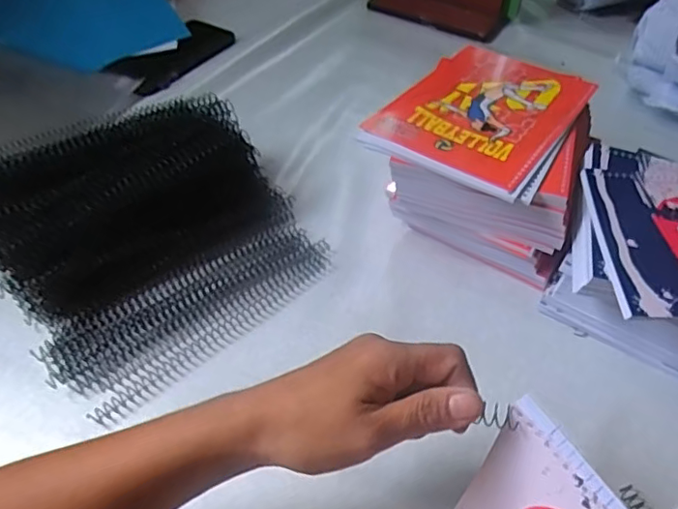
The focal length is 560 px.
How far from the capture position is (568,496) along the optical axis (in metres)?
0.253

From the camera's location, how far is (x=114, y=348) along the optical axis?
1.542 ft

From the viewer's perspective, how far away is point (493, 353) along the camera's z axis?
0.454 metres

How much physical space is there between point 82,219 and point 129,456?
0.267 meters

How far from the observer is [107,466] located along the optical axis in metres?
0.277

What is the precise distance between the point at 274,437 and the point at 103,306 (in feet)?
0.905

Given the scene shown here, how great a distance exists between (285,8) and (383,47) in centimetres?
17.6

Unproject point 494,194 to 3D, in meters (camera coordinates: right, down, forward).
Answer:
(0.122, -0.046, 0.428)

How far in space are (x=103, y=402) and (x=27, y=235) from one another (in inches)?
5.85

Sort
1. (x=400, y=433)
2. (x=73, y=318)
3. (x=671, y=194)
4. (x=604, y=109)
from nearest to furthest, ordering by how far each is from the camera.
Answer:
(x=400, y=433), (x=671, y=194), (x=73, y=318), (x=604, y=109)

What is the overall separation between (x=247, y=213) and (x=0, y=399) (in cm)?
24.3

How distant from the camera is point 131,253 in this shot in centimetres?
51.1

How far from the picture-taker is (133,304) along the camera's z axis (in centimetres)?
49.4

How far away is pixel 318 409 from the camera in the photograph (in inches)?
10.54

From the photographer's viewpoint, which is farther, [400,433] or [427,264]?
[427,264]

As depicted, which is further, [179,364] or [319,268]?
[319,268]

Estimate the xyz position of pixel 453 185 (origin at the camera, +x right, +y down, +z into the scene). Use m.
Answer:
(0.094, -0.056, 0.452)

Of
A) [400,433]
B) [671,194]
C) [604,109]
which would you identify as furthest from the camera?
[604,109]

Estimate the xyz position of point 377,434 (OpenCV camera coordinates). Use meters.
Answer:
(0.019, 0.085, 0.261)

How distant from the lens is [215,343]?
18.67 inches

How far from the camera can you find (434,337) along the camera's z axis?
0.473 meters

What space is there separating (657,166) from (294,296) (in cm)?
33.4

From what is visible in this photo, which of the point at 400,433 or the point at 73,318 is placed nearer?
the point at 400,433
